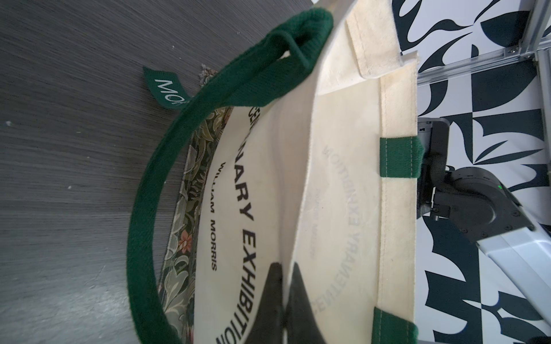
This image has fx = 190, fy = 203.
[request] need distance the canvas bag near x=343, y=149 to the point at x=320, y=302
No need to be exact. Say it as you would aloud.
[reply] one hundred sixty-four millimetres
[request] need distance the point at x=363, y=159 to the point at x=492, y=80
No need to be exact. Say it as you would aloud.
[reply] seven hundred sixty millimetres
[request] need distance the point at x=136, y=95 to the point at x=119, y=130
No need to be exact. Say it as you would aloud.
[reply] forty millimetres
[request] need distance the point at x=242, y=309 to the point at x=109, y=196
No need to be exact. Say it as you would aloud.
[reply] one hundred seventy-eight millimetres
